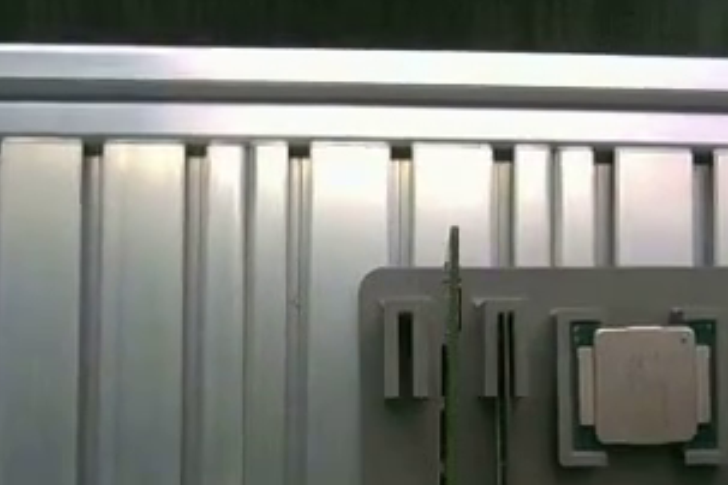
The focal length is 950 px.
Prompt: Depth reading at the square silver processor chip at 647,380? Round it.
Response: Approximately 35 cm.

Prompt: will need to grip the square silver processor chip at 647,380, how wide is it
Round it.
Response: Somewhere near 4 cm.

